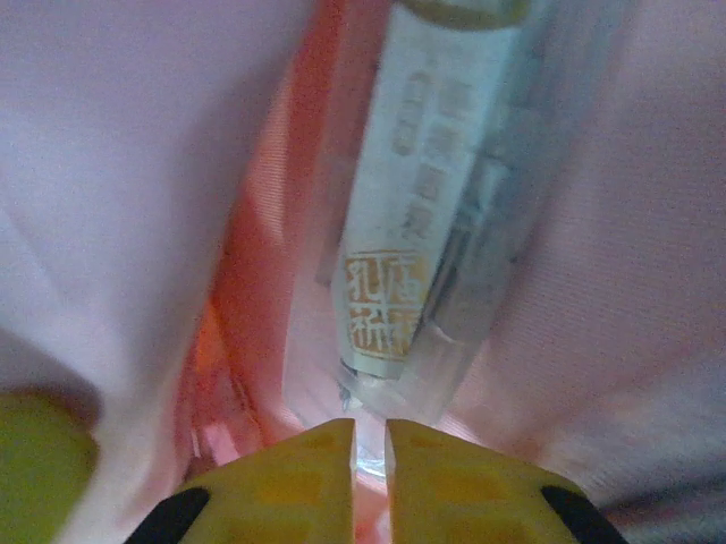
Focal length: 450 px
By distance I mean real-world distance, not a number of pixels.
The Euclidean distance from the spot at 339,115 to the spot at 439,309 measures 5.5 centimeters.
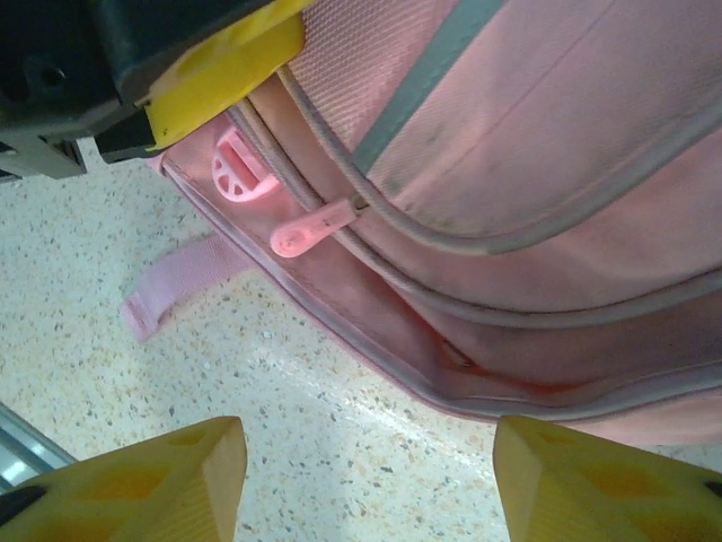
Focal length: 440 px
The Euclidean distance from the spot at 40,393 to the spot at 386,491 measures 23.2 centimeters.
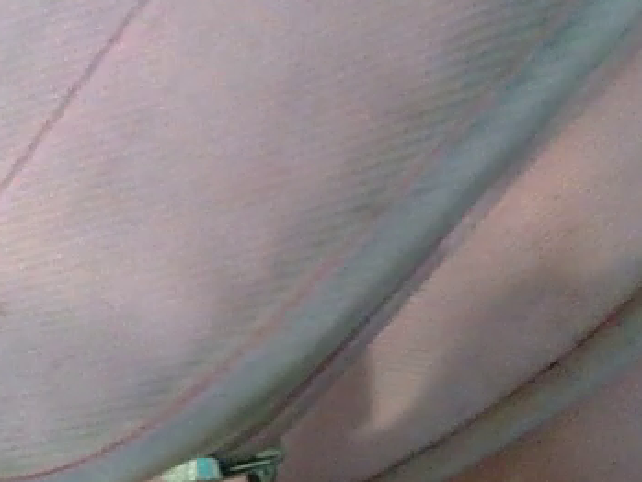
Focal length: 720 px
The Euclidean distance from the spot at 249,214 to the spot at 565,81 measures 3.5 centimeters.
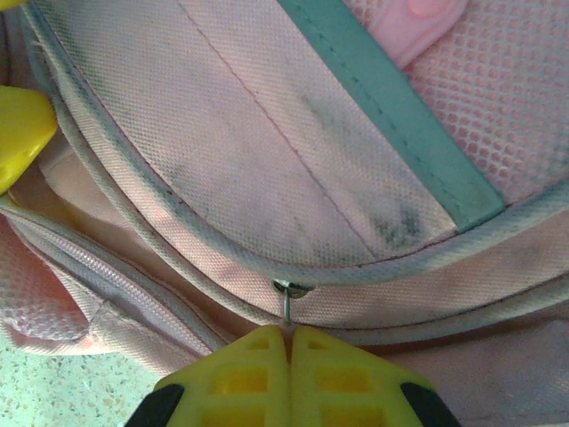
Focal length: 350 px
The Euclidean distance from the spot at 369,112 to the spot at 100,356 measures 18.2 centimeters.
